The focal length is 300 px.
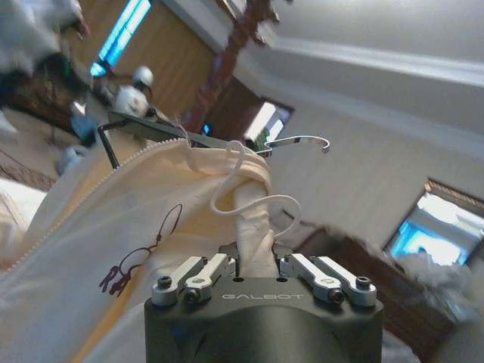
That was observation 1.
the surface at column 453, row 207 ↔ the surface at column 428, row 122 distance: 1.0 metres.
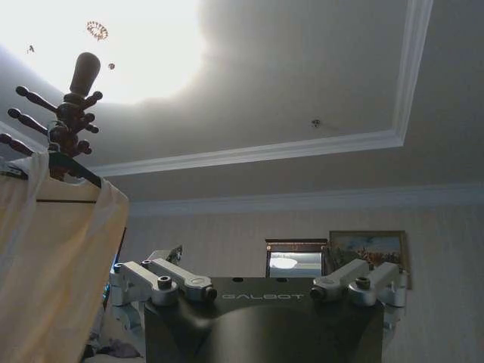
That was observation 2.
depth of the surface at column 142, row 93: 2.5 metres.
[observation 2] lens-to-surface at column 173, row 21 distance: 1.9 metres.
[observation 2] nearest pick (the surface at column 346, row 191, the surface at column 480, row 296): The surface at column 480, row 296.
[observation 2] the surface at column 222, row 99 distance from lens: 2.5 metres.
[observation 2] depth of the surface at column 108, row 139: 3.2 metres.
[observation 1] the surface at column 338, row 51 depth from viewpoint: 3.3 metres.
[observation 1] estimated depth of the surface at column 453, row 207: 3.0 metres.
